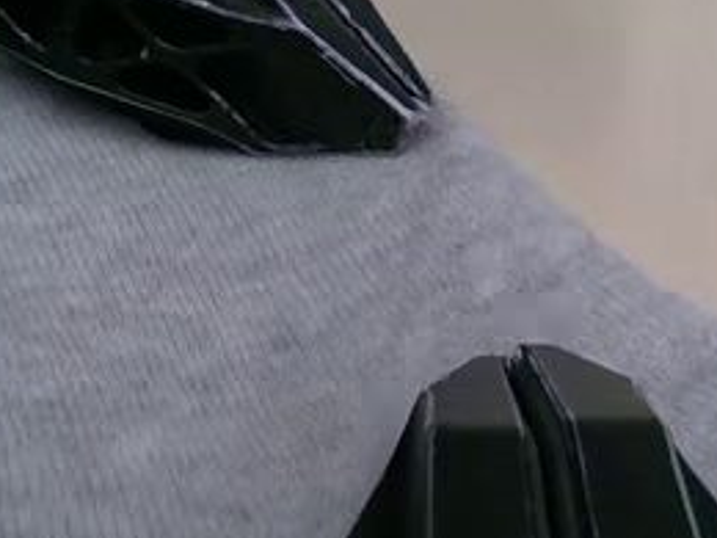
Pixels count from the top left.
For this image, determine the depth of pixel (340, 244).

About 12.2 cm

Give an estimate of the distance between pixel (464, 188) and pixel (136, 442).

About 5.0 cm

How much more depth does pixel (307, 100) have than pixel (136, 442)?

About 3.5 cm

